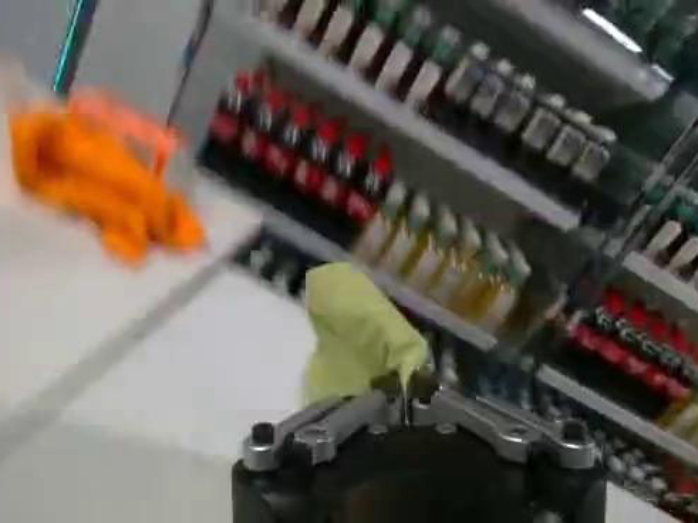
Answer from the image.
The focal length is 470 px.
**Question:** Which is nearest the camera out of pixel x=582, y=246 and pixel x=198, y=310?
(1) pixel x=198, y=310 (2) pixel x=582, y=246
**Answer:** (1)

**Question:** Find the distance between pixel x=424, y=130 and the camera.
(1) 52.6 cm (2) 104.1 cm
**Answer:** (2)

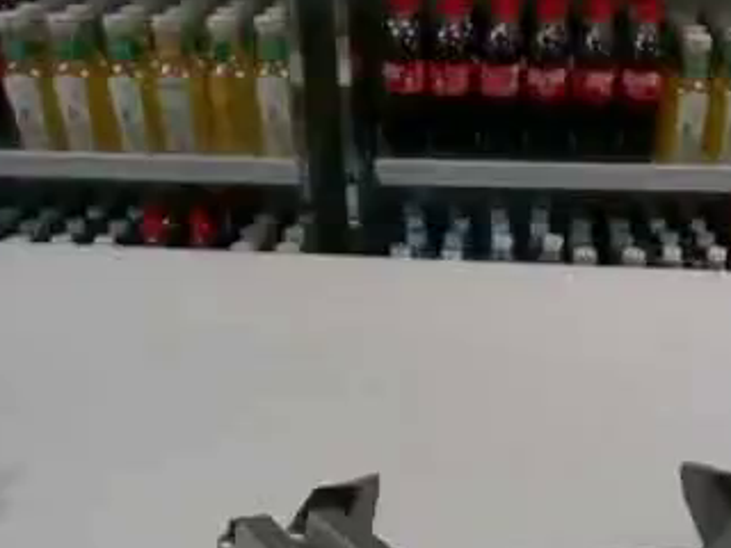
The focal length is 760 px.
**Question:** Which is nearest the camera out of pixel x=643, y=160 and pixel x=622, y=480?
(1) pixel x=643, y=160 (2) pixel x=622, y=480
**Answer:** (2)

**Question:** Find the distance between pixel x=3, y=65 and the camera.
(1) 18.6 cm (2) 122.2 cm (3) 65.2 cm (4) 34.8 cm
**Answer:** (2)

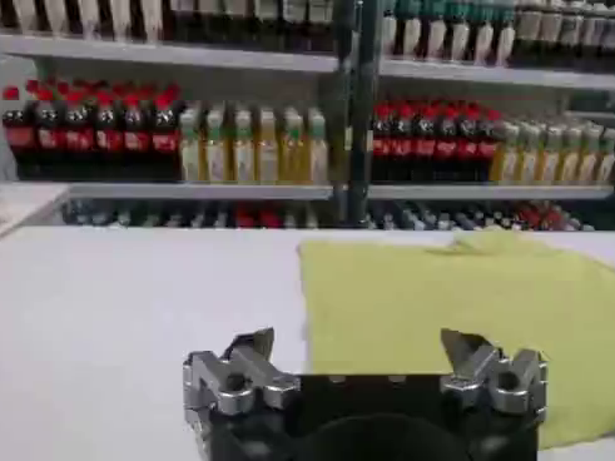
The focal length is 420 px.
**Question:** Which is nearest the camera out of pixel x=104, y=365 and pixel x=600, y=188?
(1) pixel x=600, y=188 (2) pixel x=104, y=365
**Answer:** (2)

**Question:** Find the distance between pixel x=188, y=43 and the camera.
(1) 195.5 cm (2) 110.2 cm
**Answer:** (2)

